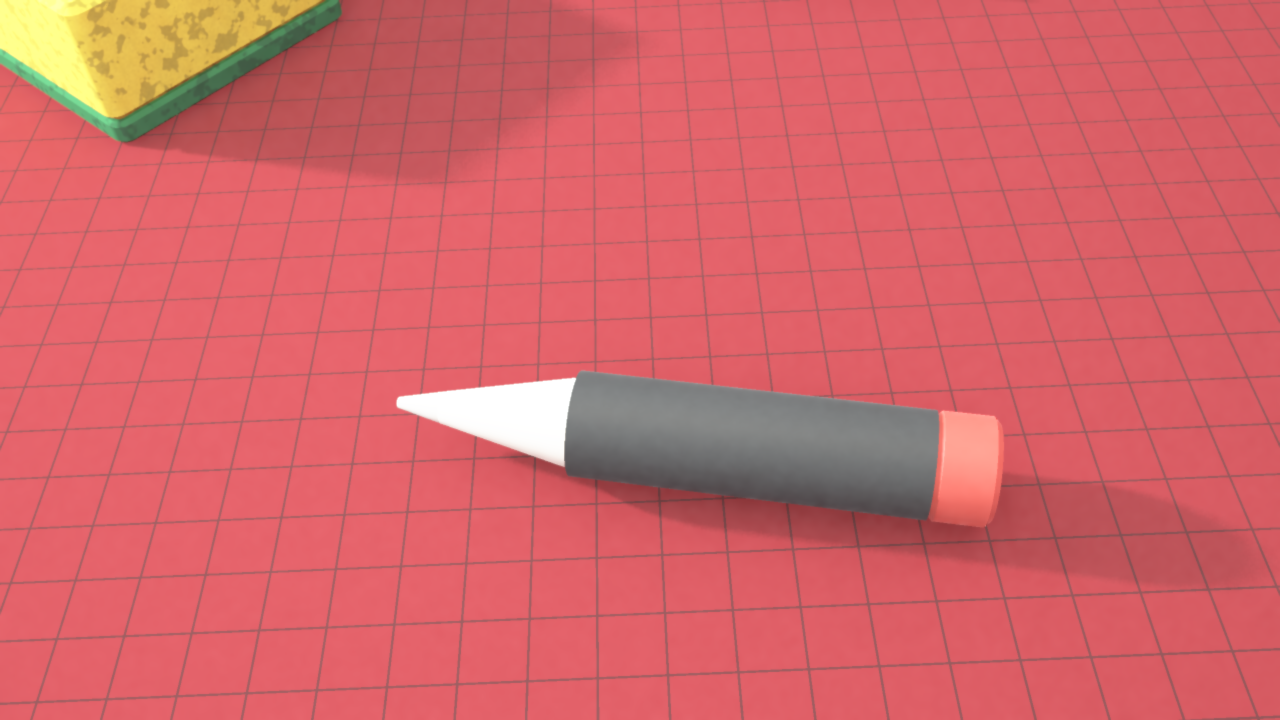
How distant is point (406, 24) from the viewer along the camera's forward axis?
316mm

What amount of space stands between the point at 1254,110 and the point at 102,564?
26.0cm

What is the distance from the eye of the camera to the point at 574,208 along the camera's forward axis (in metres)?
0.266

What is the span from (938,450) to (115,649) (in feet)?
0.450

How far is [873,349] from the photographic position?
0.236 m

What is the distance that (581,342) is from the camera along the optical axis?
24.0cm

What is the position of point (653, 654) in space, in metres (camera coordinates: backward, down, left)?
(-0.195, 0.047, -0.002)

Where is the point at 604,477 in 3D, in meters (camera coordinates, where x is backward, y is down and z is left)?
(-0.210, 0.020, 0.006)

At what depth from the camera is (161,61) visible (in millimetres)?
282

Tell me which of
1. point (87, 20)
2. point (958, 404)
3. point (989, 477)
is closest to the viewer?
point (989, 477)

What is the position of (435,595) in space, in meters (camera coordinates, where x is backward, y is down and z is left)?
(-0.204, 0.039, 0.034)

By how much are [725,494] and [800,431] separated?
1.8 centimetres

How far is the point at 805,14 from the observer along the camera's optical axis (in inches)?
12.30

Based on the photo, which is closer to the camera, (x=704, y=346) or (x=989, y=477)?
(x=989, y=477)

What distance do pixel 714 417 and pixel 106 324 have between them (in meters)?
0.129

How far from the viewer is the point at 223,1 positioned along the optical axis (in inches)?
11.31

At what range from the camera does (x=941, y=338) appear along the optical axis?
0.780 ft

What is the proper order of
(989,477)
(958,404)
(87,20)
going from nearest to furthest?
1. (989,477)
2. (958,404)
3. (87,20)

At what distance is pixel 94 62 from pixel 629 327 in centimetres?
13.4

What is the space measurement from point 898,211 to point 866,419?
7.6cm

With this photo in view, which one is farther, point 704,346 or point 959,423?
point 704,346

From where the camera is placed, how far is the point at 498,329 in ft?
0.798

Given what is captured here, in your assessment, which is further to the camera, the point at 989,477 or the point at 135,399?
the point at 135,399
